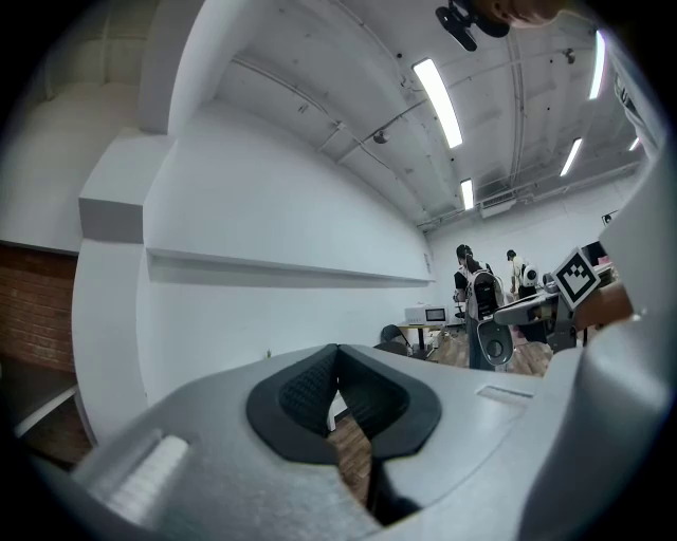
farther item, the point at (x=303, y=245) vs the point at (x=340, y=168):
The point at (x=340, y=168)
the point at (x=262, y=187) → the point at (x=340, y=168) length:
1.40 metres
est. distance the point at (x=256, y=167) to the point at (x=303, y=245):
0.79 metres
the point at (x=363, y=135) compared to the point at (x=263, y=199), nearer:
The point at (x=263, y=199)
